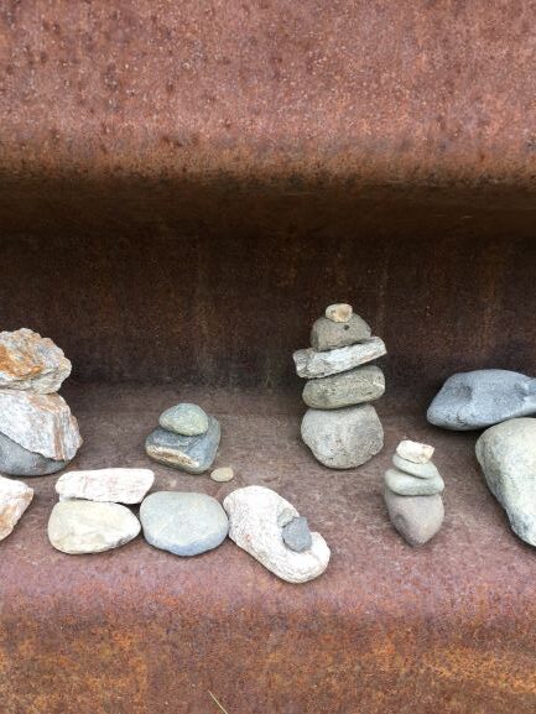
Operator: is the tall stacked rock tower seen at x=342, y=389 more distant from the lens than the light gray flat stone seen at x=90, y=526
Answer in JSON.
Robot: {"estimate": true}
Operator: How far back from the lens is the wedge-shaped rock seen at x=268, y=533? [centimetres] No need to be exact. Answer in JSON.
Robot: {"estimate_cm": 65}
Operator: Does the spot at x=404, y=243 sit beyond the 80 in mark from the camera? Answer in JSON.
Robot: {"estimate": false}
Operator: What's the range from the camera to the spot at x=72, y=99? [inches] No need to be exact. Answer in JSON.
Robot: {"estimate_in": 24}
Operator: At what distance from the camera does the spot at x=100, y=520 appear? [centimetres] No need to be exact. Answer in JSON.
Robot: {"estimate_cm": 66}
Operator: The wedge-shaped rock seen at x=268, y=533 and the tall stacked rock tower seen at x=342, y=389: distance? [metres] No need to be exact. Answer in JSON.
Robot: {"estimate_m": 0.17}
